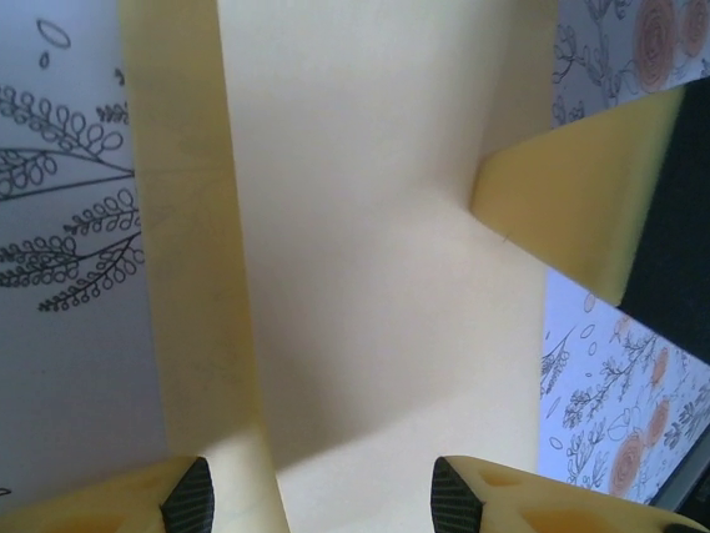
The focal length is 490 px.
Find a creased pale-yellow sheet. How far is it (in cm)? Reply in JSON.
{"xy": [170, 36], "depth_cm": 7.9}
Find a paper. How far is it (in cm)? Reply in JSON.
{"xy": [34, 383], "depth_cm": 7.6}
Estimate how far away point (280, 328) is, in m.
0.099
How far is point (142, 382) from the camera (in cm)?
8.7
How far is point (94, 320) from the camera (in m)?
0.080
